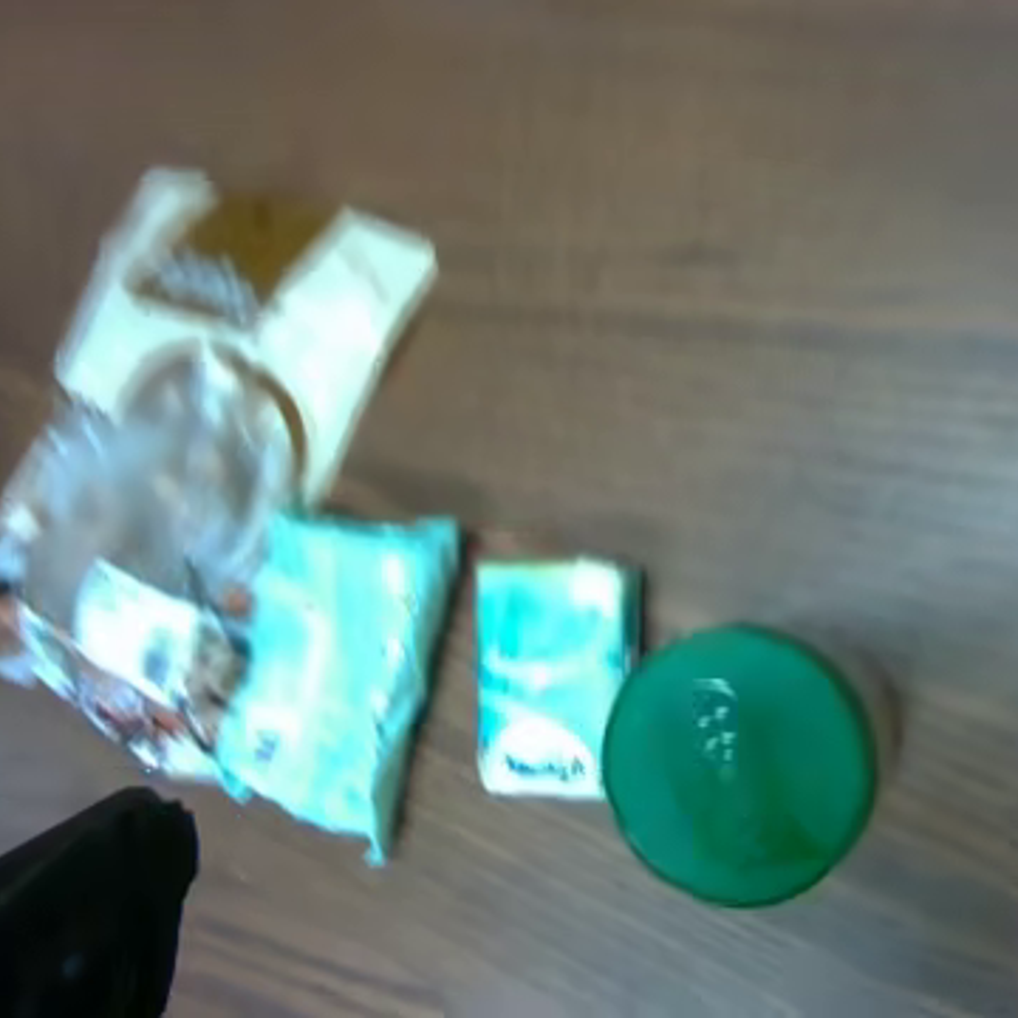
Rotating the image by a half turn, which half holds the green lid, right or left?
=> Left.
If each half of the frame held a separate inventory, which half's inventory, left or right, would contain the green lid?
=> Right.
